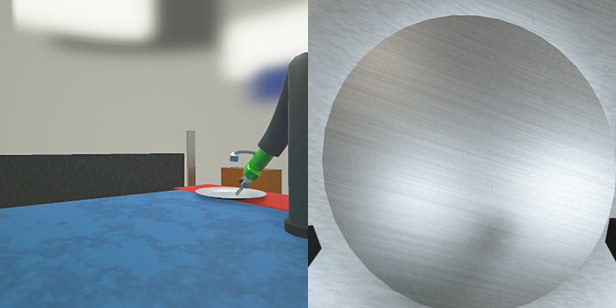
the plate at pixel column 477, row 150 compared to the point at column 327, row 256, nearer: point at column 327, row 256
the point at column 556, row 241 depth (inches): 5
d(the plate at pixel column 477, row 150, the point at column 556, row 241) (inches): 2
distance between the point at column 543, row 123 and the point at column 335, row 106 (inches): 4
